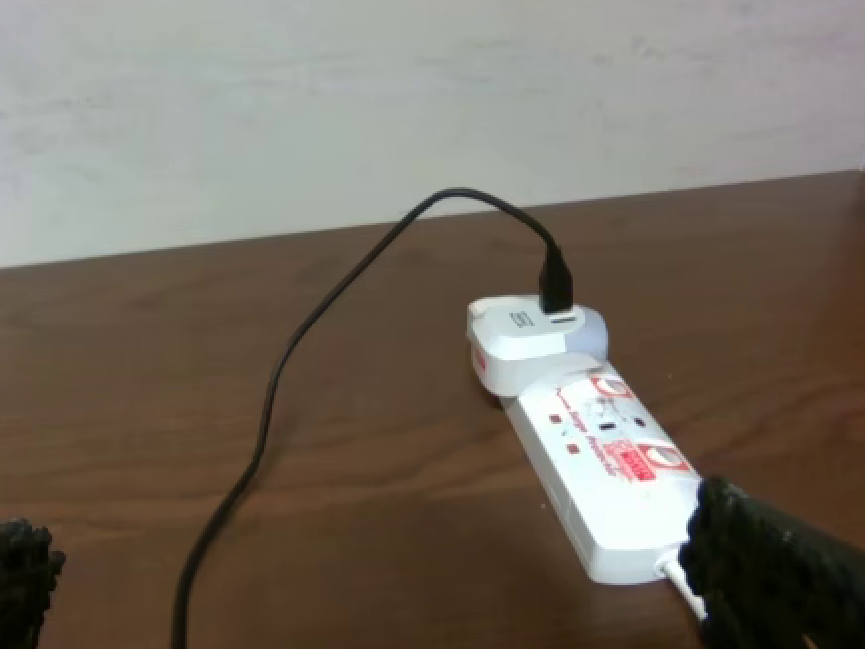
From the camera's view, which side of the white adapter @ (529, 337) should I push, right or left, to slide it toward the charger @ (261, 427)?
Right.

If the image were wrongly displayed as its mirror image, which way would one look from the charger @ (261, 427) to find the white adapter @ (529, 337), left or right?
Left.

Taking the gripper as zero, is the socket @ (609, 456)'s sideways error toward the camera's left or right?
Right.

If the robot kept only the right half of the image, would the socket @ (609, 456) still be visible?
Yes.

